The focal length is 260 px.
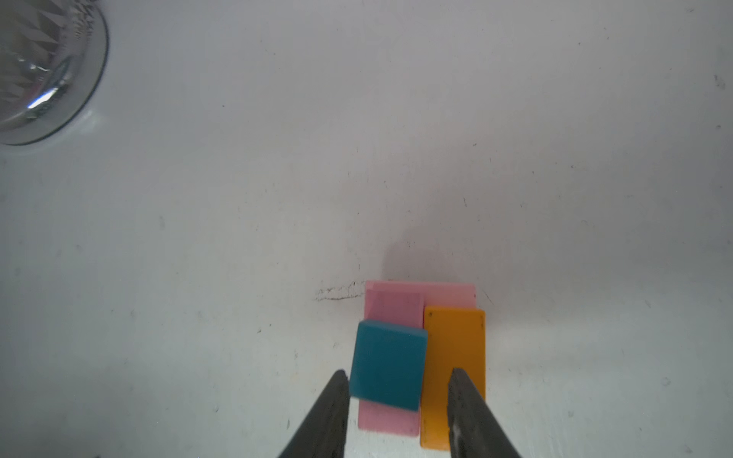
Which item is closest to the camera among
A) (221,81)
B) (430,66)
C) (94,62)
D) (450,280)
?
(450,280)

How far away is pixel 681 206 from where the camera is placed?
0.15 metres

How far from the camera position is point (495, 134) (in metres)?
0.17

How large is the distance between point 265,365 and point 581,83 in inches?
10.68

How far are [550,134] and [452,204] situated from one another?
0.08 meters

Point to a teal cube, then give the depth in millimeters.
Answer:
(388, 363), 108 millimeters

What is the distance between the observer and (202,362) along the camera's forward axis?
17.3cm

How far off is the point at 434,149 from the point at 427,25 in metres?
0.09

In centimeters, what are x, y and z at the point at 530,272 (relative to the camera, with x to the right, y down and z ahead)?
(9.0, 2.0, 15.4)

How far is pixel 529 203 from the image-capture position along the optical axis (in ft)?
0.53

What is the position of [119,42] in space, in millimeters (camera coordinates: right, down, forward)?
(-238, -165, 232)

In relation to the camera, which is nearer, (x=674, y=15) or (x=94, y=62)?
(x=674, y=15)

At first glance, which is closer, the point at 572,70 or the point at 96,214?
the point at 572,70

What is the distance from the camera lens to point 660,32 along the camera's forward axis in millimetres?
167

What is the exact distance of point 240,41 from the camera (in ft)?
0.70

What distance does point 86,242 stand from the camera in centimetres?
20.1

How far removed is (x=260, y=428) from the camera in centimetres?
16.1

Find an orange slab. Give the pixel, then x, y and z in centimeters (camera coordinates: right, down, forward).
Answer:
(454, 344), at (3.3, 4.6, 11.6)

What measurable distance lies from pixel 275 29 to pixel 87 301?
9.72 inches
